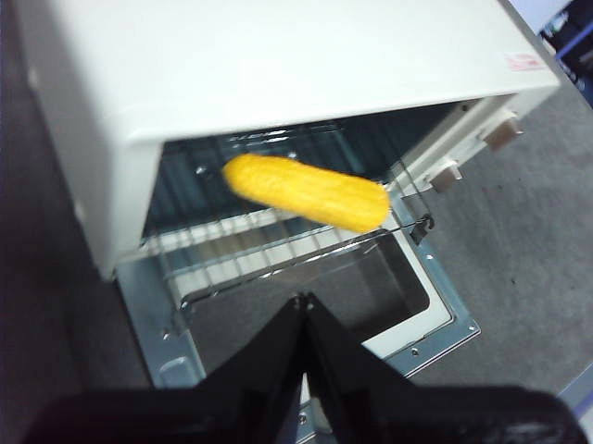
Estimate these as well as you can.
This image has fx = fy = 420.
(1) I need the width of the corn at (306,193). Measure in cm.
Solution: About 3.6 cm, judging by the image.
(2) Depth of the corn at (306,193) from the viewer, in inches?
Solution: Somewhere near 11.1 in.
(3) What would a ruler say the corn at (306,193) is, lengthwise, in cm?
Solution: It's about 12.7 cm long.
